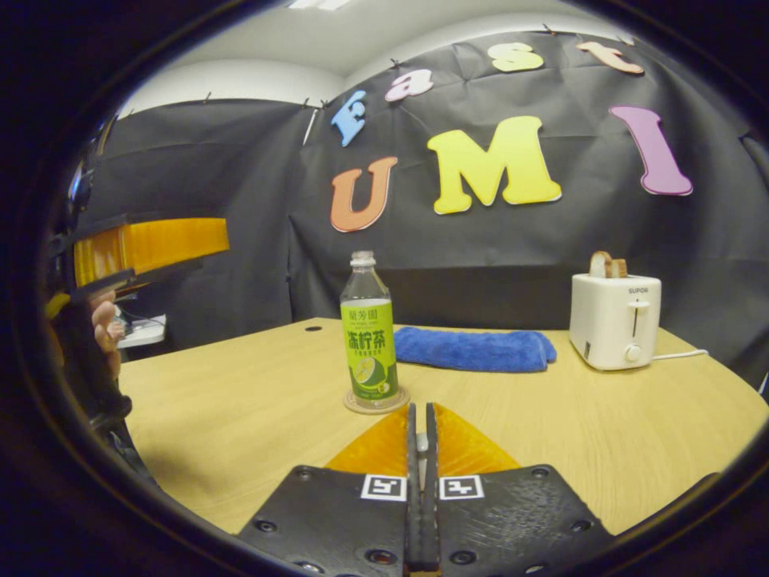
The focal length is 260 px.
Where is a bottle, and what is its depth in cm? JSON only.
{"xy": [366, 301], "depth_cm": 27.2}
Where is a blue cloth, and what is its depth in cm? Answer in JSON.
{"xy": [519, 351], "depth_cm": 42.3}
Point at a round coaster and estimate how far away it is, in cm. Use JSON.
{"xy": [401, 397], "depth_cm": 31.9}
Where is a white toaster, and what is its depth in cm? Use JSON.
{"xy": [615, 303], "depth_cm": 29.7}
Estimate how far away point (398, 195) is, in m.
0.751
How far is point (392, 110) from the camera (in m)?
0.767
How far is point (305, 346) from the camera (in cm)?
57.6
